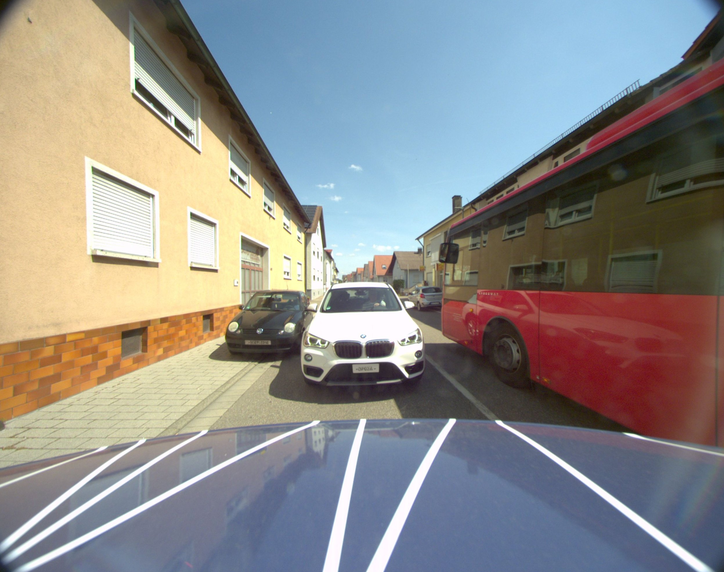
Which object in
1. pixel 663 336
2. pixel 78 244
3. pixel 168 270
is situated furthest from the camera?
pixel 168 270

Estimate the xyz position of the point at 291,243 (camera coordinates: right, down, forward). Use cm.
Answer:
(-464, -281, 1735)

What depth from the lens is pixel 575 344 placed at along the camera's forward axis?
2.64 metres

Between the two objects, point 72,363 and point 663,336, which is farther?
point 72,363

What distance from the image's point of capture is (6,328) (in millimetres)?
2989

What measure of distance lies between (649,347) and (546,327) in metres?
1.03

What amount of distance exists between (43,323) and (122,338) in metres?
1.11

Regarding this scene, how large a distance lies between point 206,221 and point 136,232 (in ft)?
7.79

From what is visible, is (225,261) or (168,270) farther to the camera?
(225,261)

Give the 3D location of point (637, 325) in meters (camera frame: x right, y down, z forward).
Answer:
(2.19, 0.32, 2.08)

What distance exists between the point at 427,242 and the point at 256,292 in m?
20.5

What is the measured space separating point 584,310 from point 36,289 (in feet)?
20.4

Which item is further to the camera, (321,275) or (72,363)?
(321,275)

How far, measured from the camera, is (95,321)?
158 inches

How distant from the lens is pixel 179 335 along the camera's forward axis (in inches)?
231

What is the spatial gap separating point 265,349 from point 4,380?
3.09 m

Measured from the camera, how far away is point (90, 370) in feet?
12.6

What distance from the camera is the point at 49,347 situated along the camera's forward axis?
3398 millimetres

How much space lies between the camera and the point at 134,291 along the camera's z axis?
4.73 meters

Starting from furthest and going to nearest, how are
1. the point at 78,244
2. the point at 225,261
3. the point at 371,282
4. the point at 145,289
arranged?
1. the point at 371,282
2. the point at 225,261
3. the point at 145,289
4. the point at 78,244

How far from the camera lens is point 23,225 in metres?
3.15

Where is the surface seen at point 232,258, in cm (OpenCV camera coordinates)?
(-423, -91, 867)

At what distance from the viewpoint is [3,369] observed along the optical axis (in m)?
2.87
